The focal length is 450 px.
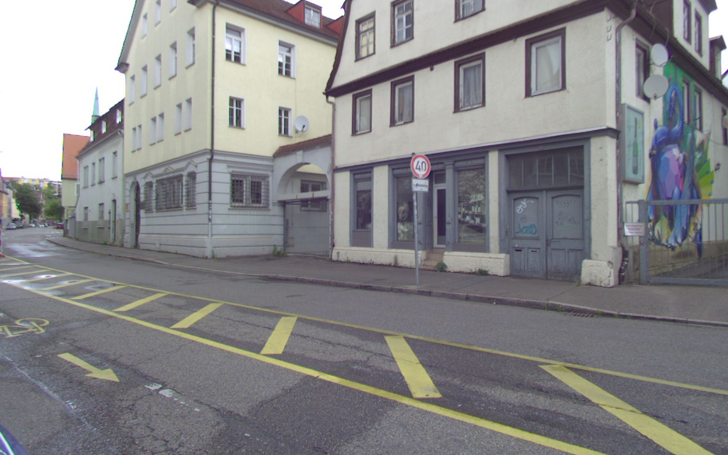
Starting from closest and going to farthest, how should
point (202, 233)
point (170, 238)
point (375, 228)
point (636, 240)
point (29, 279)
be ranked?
point (636, 240) → point (29, 279) → point (375, 228) → point (202, 233) → point (170, 238)

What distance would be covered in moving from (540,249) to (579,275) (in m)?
1.16

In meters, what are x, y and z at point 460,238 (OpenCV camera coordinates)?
(2.94, 0.33, 13.70)

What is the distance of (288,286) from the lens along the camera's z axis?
37.8 feet

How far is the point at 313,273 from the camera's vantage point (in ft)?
45.2

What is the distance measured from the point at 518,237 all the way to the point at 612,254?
2.46m

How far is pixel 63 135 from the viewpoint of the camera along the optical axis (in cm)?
5703

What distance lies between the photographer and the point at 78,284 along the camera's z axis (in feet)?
36.9

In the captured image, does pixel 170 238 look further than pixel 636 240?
Yes

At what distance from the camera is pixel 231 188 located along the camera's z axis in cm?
1986

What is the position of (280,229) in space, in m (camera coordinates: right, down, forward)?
(-3.97, 0.09, 20.97)

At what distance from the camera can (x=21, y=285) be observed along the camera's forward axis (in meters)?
10.8

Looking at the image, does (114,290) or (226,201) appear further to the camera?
(226,201)

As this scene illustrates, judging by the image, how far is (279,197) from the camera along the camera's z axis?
67.6ft

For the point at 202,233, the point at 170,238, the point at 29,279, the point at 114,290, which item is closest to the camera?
the point at 114,290

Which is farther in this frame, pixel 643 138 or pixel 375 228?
pixel 375 228

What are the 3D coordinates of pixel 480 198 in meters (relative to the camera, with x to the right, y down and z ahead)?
(3.44, -0.84, 13.29)

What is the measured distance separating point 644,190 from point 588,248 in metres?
2.87

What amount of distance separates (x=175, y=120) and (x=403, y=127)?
1215 centimetres

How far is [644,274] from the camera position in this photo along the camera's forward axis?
1078cm

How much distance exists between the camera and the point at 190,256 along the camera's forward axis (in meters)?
19.7

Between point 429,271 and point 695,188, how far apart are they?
974 centimetres

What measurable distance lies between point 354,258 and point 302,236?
6.31 m
